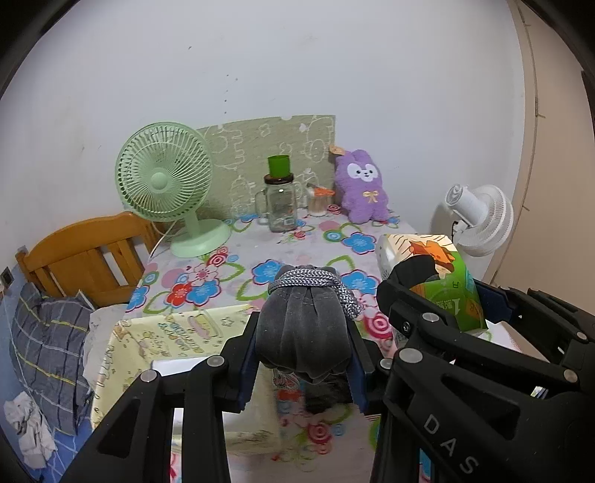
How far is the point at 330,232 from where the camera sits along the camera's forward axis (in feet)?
1.859

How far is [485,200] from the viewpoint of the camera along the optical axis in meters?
0.617

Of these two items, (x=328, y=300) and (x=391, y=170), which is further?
(x=391, y=170)

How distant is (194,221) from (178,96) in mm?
361

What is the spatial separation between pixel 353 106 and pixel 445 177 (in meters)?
0.474

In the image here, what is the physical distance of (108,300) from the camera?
692 millimetres

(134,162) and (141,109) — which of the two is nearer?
(134,162)

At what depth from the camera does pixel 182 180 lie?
37.9cm

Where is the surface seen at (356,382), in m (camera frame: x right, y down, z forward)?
(0.021, 0.045, 0.074)

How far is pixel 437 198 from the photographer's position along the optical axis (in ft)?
2.569

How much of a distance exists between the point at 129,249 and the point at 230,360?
0.767 metres

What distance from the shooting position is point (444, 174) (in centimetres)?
72.2

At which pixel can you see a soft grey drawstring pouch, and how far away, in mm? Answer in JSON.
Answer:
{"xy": [305, 334], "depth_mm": 94}

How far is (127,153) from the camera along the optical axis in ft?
1.020

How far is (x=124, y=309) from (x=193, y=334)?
0.405 meters

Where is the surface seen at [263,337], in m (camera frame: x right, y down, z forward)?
(-0.016, 0.034, 0.095)

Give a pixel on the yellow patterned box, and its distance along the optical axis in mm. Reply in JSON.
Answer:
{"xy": [156, 334], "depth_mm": 250}

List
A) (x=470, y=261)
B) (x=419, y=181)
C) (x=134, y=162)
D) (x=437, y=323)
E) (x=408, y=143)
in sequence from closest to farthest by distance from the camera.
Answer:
(x=437, y=323) < (x=134, y=162) < (x=408, y=143) < (x=419, y=181) < (x=470, y=261)

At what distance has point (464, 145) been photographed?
25.89 inches
